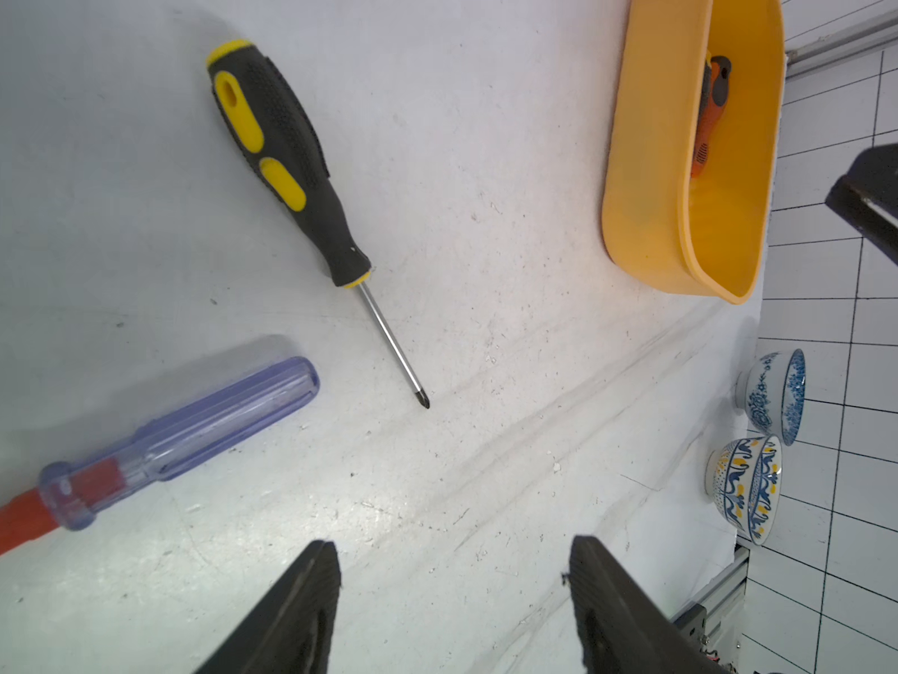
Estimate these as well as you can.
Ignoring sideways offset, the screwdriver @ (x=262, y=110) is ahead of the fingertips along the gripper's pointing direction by 3.1 inches.
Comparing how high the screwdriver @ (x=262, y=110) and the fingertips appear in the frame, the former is higher.
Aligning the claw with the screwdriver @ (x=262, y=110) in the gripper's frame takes 2.3 inches to the left and 3.7 inches up.
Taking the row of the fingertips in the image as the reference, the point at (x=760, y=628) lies below it.
